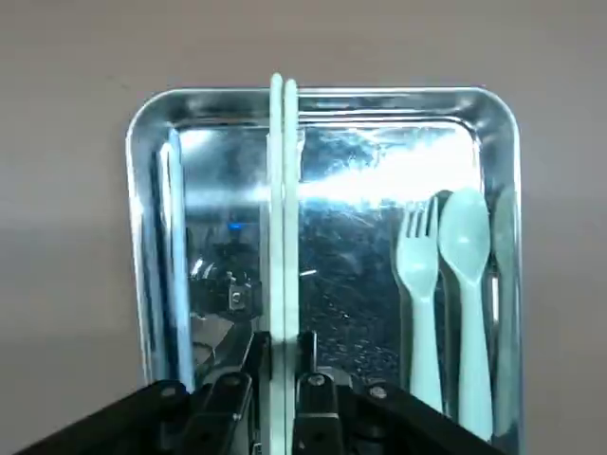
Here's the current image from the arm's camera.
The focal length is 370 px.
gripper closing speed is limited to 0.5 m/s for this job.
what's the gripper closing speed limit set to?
0.5 m/s
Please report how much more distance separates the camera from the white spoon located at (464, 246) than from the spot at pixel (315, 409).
10.8 cm
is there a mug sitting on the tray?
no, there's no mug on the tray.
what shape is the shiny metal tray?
rectangular with rounded corners
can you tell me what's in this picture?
a black gripper is at a pair of pale green chopsticks over a shiny metal tray that also holds a matching fork and spoon.
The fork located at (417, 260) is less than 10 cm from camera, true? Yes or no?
no
